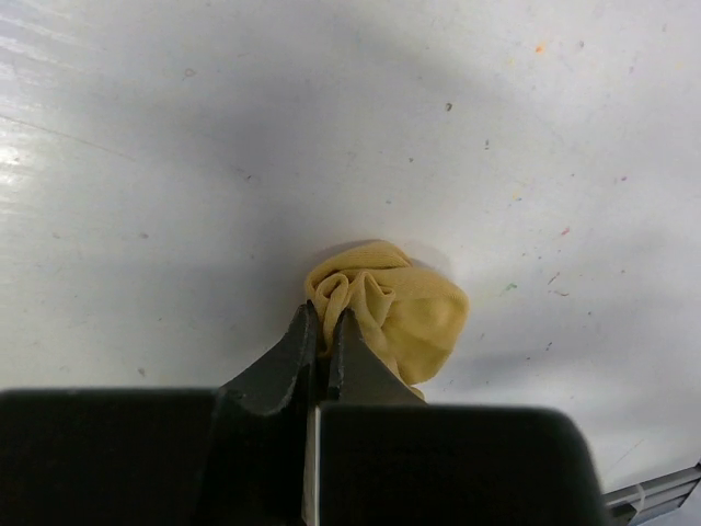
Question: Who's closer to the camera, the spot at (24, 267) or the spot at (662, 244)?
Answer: The spot at (24, 267).

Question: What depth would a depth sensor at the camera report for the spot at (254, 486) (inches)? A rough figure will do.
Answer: 2 inches.

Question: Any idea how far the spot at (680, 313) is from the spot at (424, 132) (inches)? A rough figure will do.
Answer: 12 inches.

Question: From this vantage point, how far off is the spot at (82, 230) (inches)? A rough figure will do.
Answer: 5 inches.

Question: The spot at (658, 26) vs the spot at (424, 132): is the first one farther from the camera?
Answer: Yes.

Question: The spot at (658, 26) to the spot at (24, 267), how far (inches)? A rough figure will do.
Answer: 10 inches.

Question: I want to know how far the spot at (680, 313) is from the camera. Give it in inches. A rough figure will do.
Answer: 13 inches.

